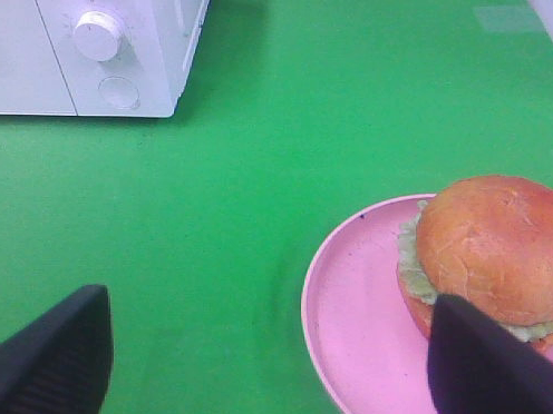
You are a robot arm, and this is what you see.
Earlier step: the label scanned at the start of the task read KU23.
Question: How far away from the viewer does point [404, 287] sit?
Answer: 35.9 cm

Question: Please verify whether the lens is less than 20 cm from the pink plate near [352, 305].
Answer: no

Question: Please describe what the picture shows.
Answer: The picture shows a burger on a pink plate at the right and part of a pale box with a round knob at the upper left, both on a green surface, with two blurred dark gripper fingers at the lower edges.

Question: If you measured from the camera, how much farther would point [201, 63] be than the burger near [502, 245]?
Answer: 29.5 cm

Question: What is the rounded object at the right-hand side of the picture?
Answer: It is a burger with a brown bun.

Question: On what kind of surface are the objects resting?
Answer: The objects are resting on a flat green surface.

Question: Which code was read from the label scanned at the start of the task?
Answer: The code was KU23.

